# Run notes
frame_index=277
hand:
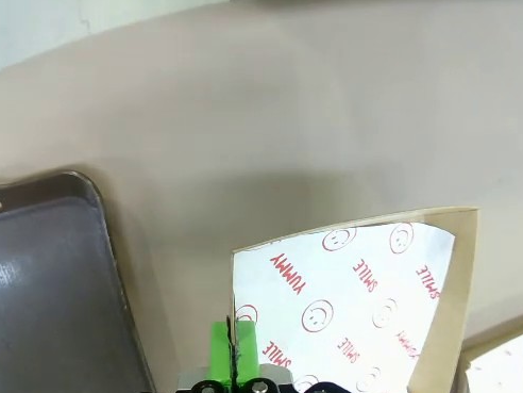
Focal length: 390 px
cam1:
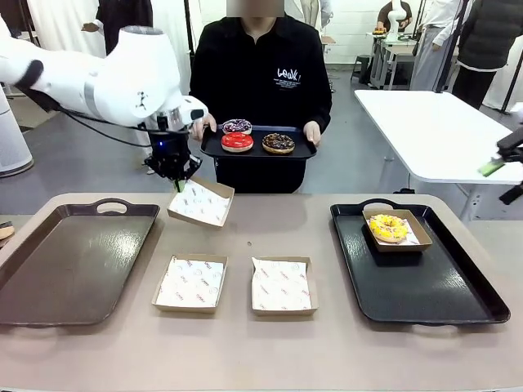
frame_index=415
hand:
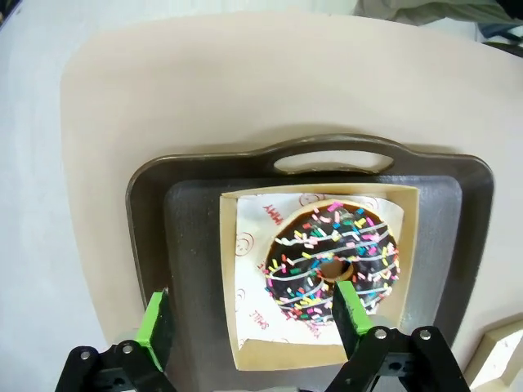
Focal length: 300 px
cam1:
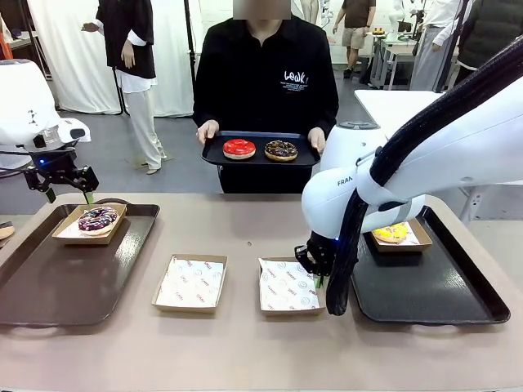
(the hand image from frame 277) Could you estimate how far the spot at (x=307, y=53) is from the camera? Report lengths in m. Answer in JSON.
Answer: {"result_m": 0.282}
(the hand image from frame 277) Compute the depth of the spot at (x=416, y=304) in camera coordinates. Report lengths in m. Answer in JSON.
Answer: {"result_m": 0.174}
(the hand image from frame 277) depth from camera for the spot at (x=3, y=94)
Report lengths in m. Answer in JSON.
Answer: {"result_m": 0.271}
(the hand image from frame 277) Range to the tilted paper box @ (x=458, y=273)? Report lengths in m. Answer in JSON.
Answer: {"result_m": 0.174}
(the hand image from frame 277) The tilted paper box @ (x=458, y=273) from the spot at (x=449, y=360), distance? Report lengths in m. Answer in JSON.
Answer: {"result_m": 0.049}
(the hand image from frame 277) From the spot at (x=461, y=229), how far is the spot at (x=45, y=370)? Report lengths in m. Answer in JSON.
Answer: {"result_m": 0.353}
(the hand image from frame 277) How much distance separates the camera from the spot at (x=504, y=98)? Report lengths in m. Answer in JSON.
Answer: {"result_m": 0.294}
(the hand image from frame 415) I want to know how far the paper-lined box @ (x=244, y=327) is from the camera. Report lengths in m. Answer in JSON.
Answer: {"result_m": 0.227}
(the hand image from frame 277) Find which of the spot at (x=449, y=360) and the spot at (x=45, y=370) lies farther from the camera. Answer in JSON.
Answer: {"result": "spot at (x=45, y=370)"}
